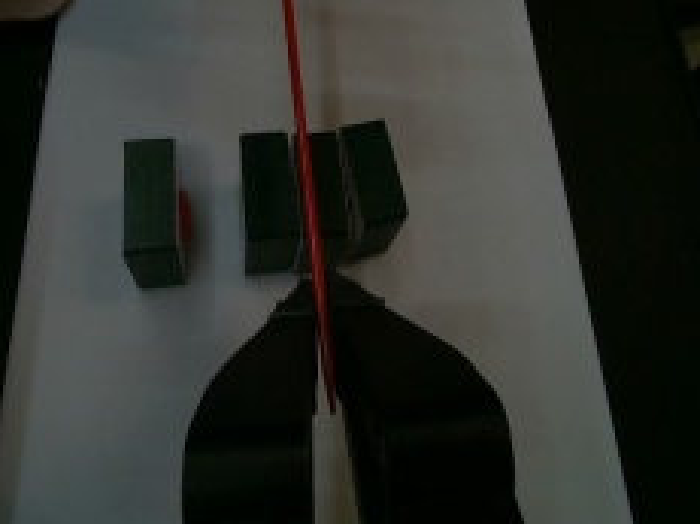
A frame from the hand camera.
- How wide is the single block, for grasping purposes? No need to be exact.
- 2 cm
